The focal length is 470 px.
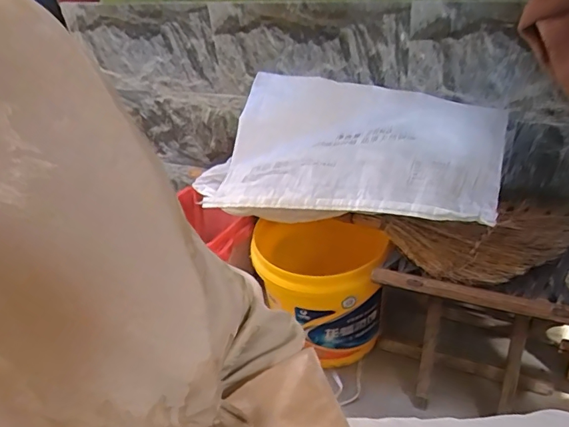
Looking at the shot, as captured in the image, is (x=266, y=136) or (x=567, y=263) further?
(x=266, y=136)

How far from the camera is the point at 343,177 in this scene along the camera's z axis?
0.744 meters

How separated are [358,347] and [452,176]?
0.412 metres

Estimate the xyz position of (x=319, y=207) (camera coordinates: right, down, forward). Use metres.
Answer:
(0.054, -0.009, 0.731)

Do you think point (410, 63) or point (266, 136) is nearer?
point (410, 63)

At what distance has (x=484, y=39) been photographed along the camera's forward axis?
80.3 cm

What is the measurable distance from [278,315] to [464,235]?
0.509 m

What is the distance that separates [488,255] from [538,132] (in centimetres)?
29.2

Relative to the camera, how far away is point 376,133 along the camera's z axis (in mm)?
833

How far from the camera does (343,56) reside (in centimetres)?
90.0

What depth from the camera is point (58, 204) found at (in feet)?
0.472

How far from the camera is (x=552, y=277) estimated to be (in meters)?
0.686

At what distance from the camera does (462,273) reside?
0.679 meters

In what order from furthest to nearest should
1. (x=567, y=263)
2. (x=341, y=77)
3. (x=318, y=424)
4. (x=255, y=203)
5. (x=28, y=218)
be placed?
1. (x=341, y=77)
2. (x=255, y=203)
3. (x=567, y=263)
4. (x=318, y=424)
5. (x=28, y=218)

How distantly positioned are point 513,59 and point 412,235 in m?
0.342

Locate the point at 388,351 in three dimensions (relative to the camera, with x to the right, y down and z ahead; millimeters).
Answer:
(212, 280, 961)

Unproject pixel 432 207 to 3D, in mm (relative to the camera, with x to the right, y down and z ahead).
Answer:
(204, -8, 655)

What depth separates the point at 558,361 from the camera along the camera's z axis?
887mm

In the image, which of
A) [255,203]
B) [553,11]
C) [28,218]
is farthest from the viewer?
[255,203]

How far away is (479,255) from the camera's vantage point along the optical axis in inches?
27.82

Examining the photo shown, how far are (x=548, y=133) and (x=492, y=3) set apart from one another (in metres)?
0.249

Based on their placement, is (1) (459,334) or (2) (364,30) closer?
(2) (364,30)

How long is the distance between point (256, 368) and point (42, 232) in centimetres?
18.3
